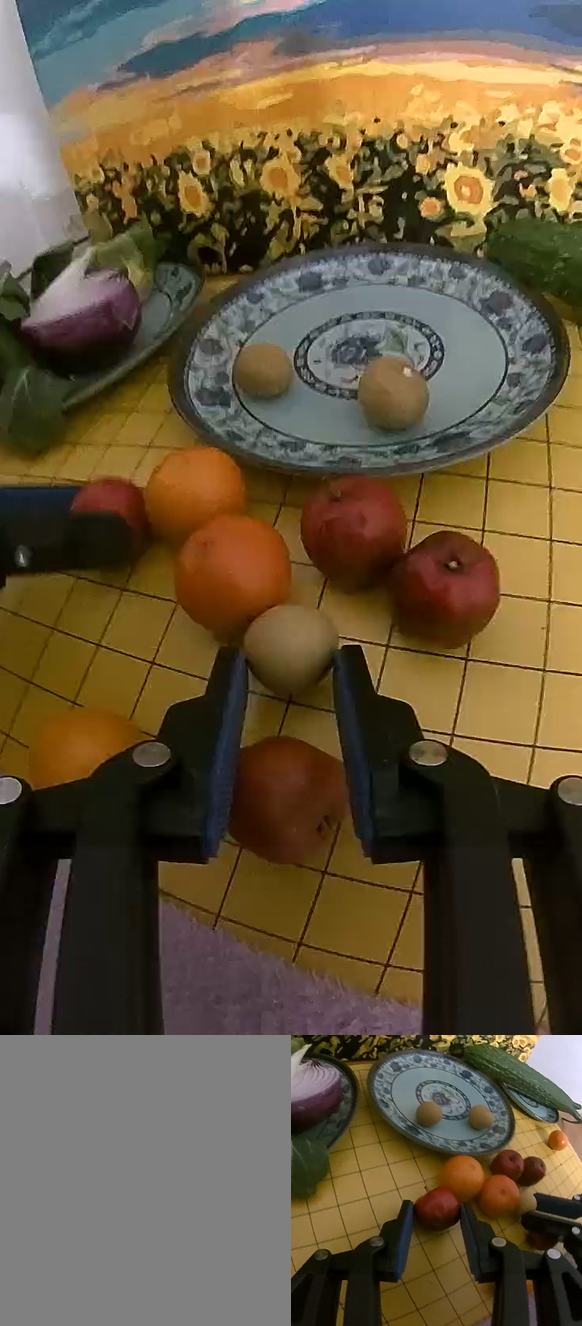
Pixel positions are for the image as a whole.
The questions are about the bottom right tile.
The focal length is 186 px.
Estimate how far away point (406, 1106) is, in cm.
17.9
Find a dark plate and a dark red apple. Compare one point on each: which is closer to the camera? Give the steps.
Dark plate: at (349, 1103), depth ~ 14.7 cm
Dark red apple: at (436, 1208), depth ~ 11.1 cm
Comparison: 11.1 < 14.7
Closer: dark red apple
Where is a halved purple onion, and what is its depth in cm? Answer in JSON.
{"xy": [303, 1095], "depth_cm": 9.0}
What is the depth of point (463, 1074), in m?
0.244
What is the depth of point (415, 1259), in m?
0.116
